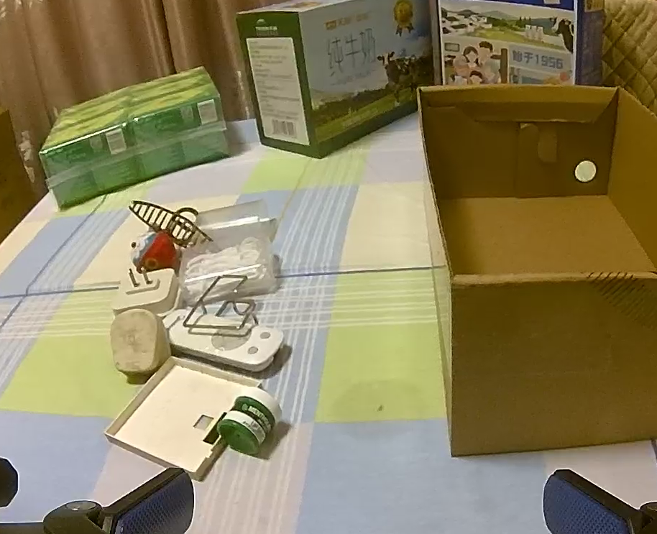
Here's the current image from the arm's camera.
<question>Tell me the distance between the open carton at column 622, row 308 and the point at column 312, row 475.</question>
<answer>199 millimetres</answer>
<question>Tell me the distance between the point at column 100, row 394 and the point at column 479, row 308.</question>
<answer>305 millimetres</answer>
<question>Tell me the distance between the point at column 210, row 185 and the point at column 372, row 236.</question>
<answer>260 millimetres</answer>
